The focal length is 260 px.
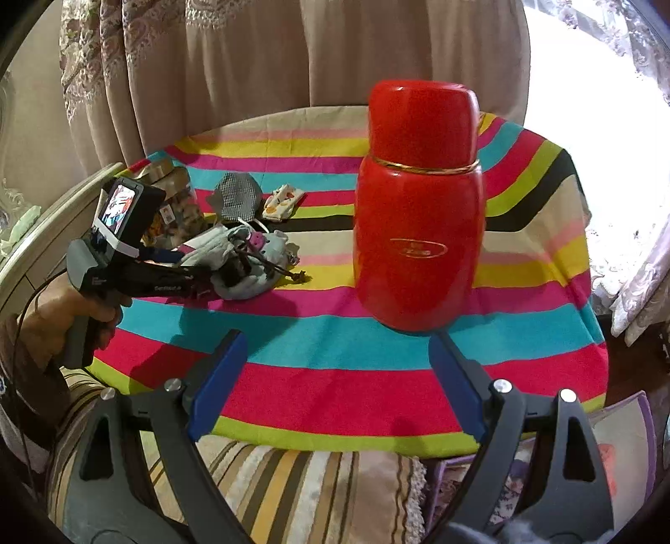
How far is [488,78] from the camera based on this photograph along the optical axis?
37.9 centimetres

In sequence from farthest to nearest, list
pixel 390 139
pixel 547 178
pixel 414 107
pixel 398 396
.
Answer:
pixel 547 178 > pixel 398 396 > pixel 390 139 > pixel 414 107

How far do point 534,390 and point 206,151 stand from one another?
0.795 meters

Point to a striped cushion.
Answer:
(293, 489)

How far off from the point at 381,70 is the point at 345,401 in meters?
0.601

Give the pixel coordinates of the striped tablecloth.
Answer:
[335, 352]

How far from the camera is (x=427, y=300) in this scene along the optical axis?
0.710 feet

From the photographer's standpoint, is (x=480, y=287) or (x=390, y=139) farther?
(x=480, y=287)

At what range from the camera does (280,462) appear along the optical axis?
0.427 feet

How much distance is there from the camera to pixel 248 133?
564 mm

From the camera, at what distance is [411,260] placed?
0.196 meters

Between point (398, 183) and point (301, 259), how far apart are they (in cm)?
21.9

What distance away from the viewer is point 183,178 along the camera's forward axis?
14.67 inches

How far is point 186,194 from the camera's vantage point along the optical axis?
0.385 meters

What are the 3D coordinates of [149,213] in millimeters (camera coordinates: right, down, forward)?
(-169, -42, 183)

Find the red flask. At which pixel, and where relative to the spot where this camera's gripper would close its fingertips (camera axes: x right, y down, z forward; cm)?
[419,209], offset (5.6, -7.3, 4.5)

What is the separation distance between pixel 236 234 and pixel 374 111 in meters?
0.256

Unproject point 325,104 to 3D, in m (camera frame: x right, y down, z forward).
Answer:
(-0.031, -0.367, 0.526)

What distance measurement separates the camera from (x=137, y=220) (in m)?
0.174

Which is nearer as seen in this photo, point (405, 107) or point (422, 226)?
point (405, 107)
